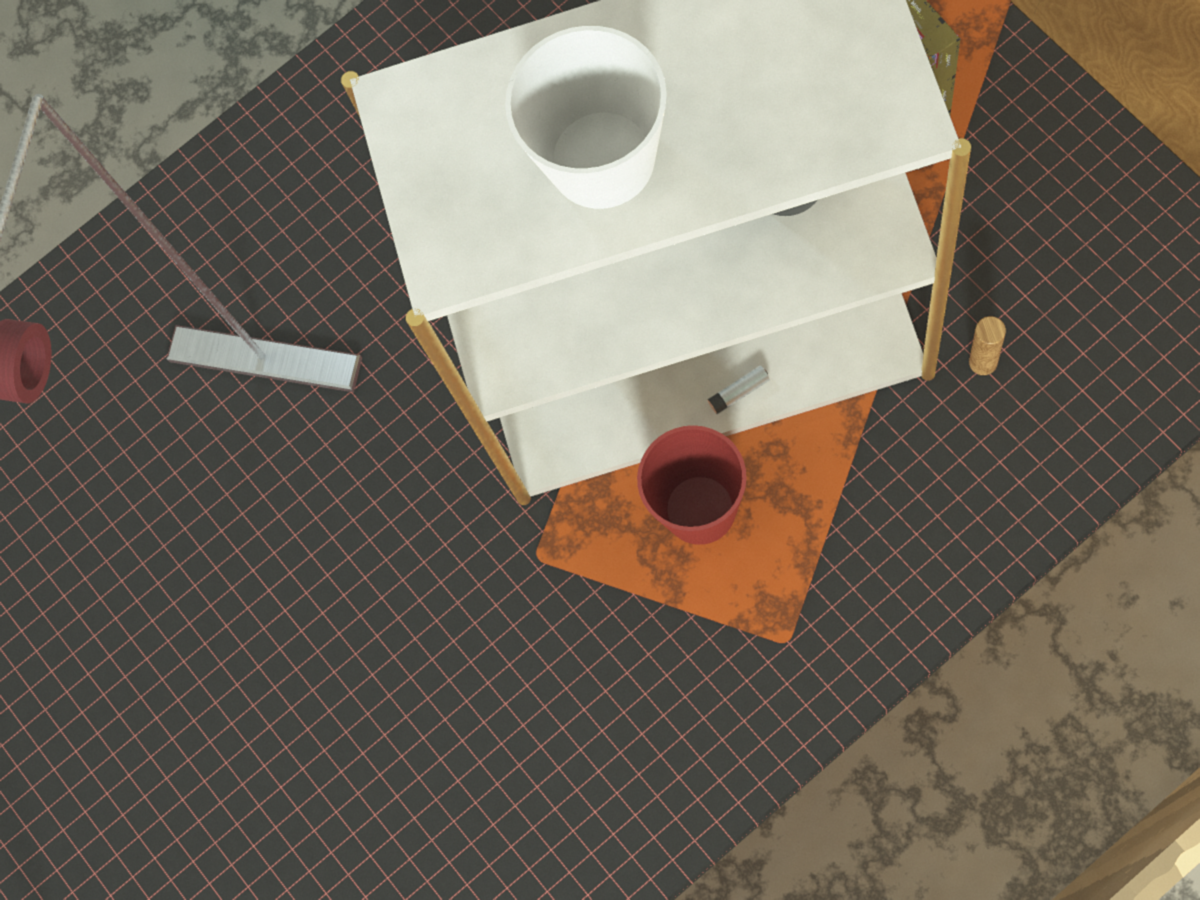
distance from camera to the battery located at column 738, row 389? Report lengths in meters.
=> 1.51 m
distance from camera to the cylinder located at column 987, row 345? Report lengths in meters.
=> 1.46 m
is pixel column 1027, row 4 behind pixel column 503, row 97 depth-wise
Answer yes or no.
=> Yes
The cup located at column 589, row 113 vs pixel column 2, row 413, which is nearer the lens?
=> The cup located at column 589, row 113
Distance from the cup located at column 589, row 113 to the battery located at column 738, row 389? Report lengths in meters.
=> 0.41 m
Estimate depth: pixel column 1148, row 155. Report lengths in meters.
=> 1.56 m
Distance from camera: which is greater, pixel column 685, row 512 or pixel column 614, row 196?
=> Pixel column 685, row 512
